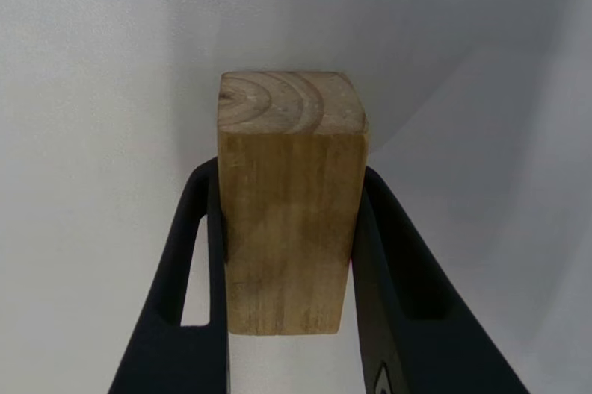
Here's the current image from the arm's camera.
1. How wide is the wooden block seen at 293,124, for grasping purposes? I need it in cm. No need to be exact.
3
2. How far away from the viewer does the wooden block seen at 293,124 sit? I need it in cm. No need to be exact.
9
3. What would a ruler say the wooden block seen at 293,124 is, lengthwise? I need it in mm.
65
